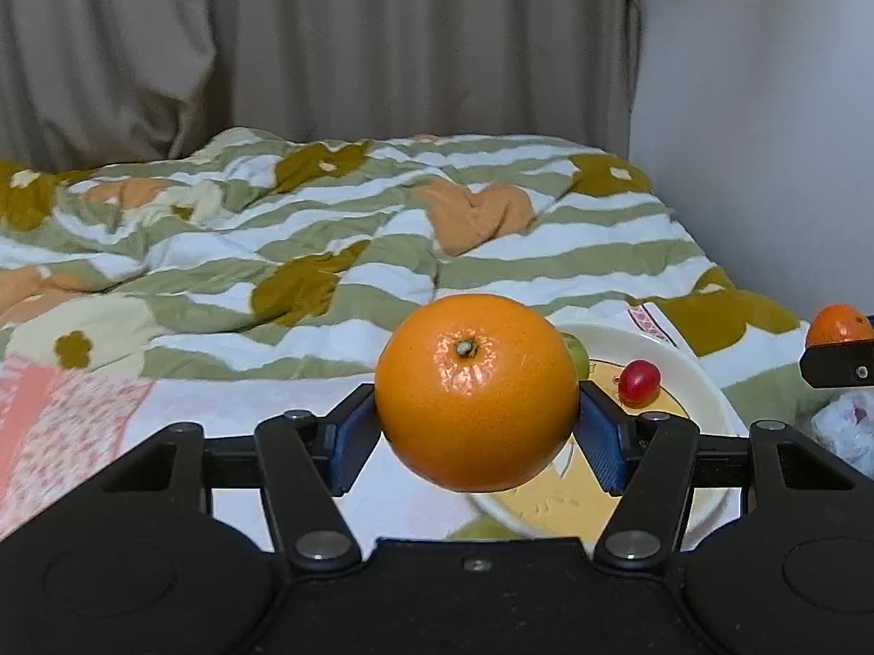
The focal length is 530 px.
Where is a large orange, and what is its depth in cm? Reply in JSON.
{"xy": [477, 393], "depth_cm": 12.3}
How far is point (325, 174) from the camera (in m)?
1.133
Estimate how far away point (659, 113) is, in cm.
123.1
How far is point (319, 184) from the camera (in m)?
1.088
